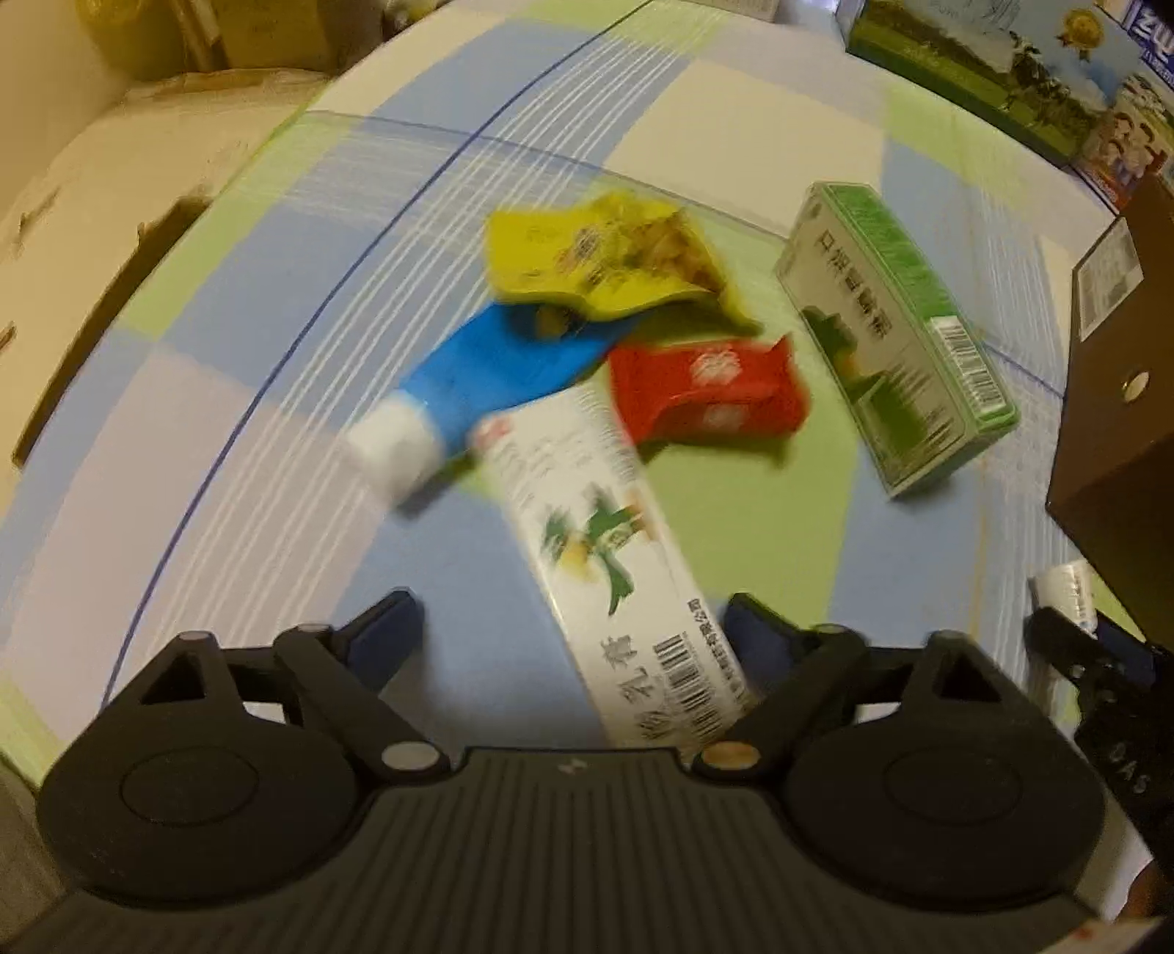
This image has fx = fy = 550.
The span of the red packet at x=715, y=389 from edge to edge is 1.3 inches.
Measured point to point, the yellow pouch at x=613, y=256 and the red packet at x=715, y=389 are 2.7 inches apart.
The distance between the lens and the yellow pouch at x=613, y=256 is 7.7 inches.
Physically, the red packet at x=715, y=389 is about 2.5 inches in length.
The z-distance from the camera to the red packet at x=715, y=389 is 6.6 inches.
